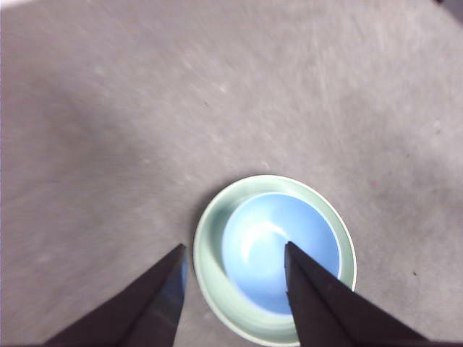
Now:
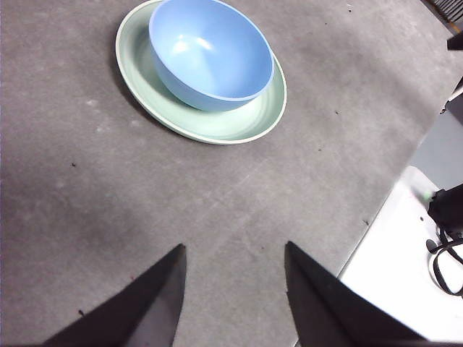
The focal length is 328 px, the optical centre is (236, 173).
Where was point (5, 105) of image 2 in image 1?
hidden
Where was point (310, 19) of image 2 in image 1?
[389, 154]
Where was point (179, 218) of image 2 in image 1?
out of view
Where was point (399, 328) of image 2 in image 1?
on the gripper
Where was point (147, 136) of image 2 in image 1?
[217, 331]
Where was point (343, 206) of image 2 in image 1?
out of view
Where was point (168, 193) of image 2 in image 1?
out of view
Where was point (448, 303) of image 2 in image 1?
out of view
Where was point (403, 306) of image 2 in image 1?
out of view
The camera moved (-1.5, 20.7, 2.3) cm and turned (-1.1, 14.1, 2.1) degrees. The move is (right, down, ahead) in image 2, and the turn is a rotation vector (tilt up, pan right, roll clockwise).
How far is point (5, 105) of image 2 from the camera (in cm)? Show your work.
Match in image 1: hidden, so can't triangulate
Estimated depth ≈ 28.5 cm
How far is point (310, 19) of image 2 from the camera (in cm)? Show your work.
Match in image 1: (389, 154)
Lens distortion: small
Corrected for the turn = (389, 154) rotated by (1.1, -14.1, -2.1) degrees = (299, 146)
Shift in y = 146 - 19 = 127 px
Pixels from centre = 146 - 173 = -27 px
Depth = (focal length · move down - pixels from centre · move ahead) / shift = (328 · 20.7 - (-27) · 2.3) / 127 = (6789.6 - (-62.1)) / 127 = 6851.7 / 127 = 54.0 cm
